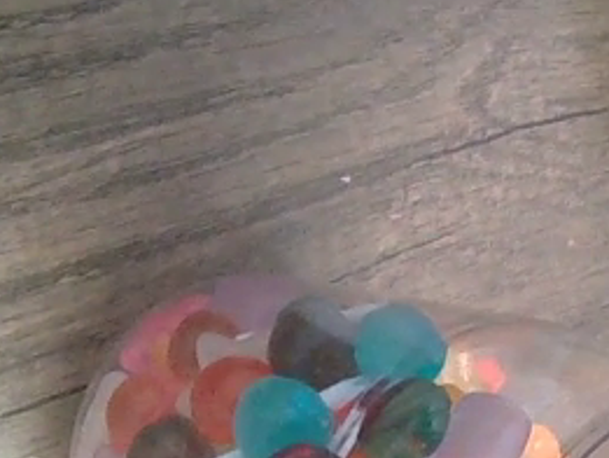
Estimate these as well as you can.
From the camera's point of view, which is nearer: the surface at (127,370) or the surface at (215,438)? the surface at (215,438)
The surface at (31,213) and the surface at (521,421): which is further from the camera? the surface at (31,213)
Which is closer: the surface at (428,148), the surface at (29,75)? the surface at (29,75)
At what distance from the camera does the surface at (439,43) appear? 0.230 m
How far from the surface at (521,421) is the surface at (127,370)? 0.090 m
What is the distance between the surface at (29,75) and the surface at (439,43), measured point to point? 0.099 m
